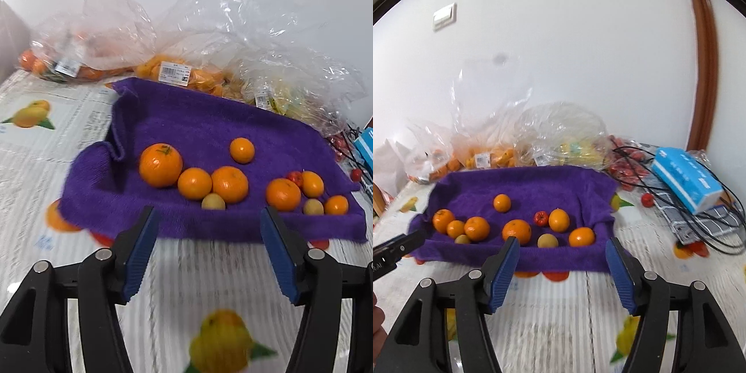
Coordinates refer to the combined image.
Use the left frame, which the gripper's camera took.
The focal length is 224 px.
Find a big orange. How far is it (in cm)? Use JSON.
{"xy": [160, 165], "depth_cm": 20.6}
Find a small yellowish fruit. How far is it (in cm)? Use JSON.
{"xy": [214, 202], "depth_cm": 21.0}
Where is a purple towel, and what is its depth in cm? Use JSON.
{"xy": [198, 123], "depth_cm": 33.4}
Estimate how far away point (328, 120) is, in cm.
36.7
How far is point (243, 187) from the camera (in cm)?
23.0
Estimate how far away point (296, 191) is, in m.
0.245
